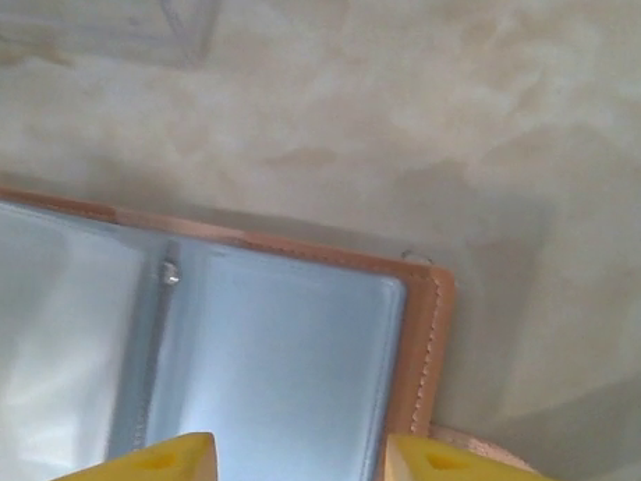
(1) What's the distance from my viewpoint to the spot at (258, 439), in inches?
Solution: 5.9 inches
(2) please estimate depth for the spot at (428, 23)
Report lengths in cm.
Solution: 15.8 centimeters
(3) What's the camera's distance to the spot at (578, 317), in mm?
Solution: 140 millimeters
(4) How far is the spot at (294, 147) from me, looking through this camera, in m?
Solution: 0.163 meters
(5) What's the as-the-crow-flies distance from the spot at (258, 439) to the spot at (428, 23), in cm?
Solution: 12.7 centimeters
